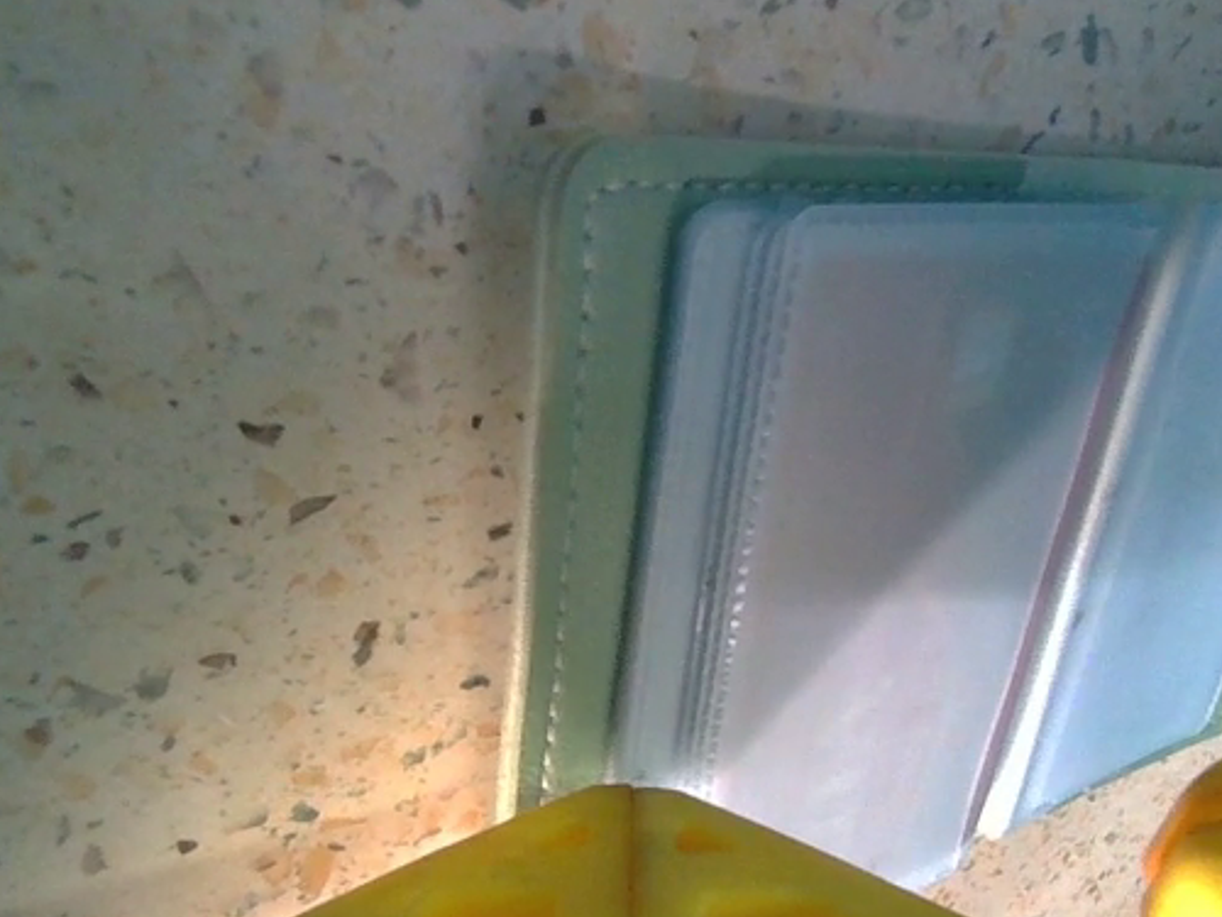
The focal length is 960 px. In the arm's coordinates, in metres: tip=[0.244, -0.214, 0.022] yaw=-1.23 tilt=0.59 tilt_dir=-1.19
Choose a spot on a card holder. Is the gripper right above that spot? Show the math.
Card holder: pixel (570, 446)
Going straight down, the gripper lands at: (592, 797)
Offset right in the image ≈ -0.001 m
Offset up in the image ≈ 0.040 m
Image right, in the arm's axes = (cos(yaw), sin(yaw)) = (cos(-1.23), sin(-1.23)) = (0.334, -0.942)
Image up, in the arm's axes = (-sin(yaw), cos(yaw)) = (0.942, 0.334)
Move = offset right × image right + offset up × image up = -0.001 × (0.334, -0.942) + 0.040 × (0.942, 0.334) = (0.037, 0.014) m
Target = tip + move = (0.244, -0.214) + (0.037, 0.014) = (0.281, -0.200) m
Length of the move = √(0.037² + 0.014²) = 0.040 m
Lined up (within 0.02 m)? 0.040 ≥ 0.02, so no
